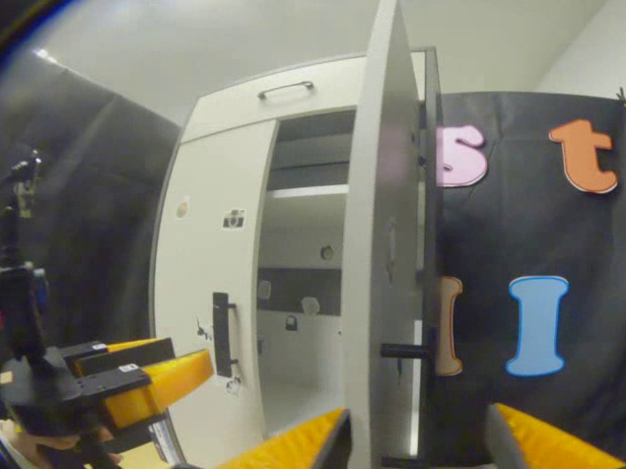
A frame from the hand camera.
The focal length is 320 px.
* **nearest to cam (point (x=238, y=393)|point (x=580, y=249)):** point (x=238, y=393)
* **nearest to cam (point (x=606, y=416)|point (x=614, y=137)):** point (x=606, y=416)
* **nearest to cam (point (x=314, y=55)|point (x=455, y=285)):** point (x=455, y=285)
